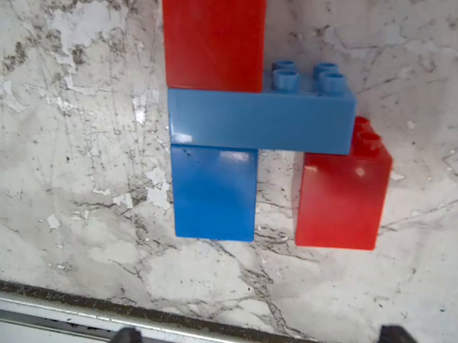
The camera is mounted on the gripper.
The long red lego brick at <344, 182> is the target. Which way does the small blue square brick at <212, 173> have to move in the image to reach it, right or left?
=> right
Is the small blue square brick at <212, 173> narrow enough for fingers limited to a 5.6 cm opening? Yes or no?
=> yes
